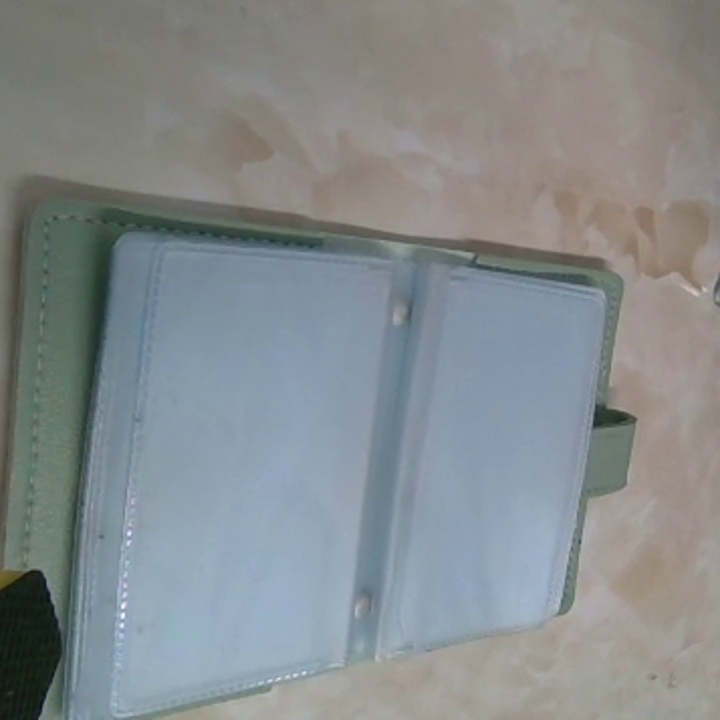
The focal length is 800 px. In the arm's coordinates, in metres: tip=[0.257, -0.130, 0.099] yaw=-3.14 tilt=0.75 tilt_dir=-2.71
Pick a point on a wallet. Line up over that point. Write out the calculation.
Wallet: at (319, 483)
Spot straight below the gripper: (177, 451)
Gap right in the picture: about 0.031 m
Gap up in the picture: about -0.013 m
Picture right, in the arm's axes = (cos(yaw), sin(yaw)) = (cos(-3.14), sin(-3.14)) = (-1.000, -0.002)
Picture up, in the arm's axes = (-sin(yaw), cos(yaw)) = (0.002, -1.000)
Move = gap right * picture right + gap up * picture up = 0.031 * (-1.000, -0.002) + (-0.013) * (0.002, -1.000) = (-0.031, 0.013) m
New position = tip + move = (0.257, -0.130) + (-0.031, 0.013) = (0.226, -0.117) m
Length of the move = sqrt((-0.031)^2 + 0.013^2) = 0.034 m
Lined up before the move (within 0.02 m)? 0.034 >= 0.02, so no
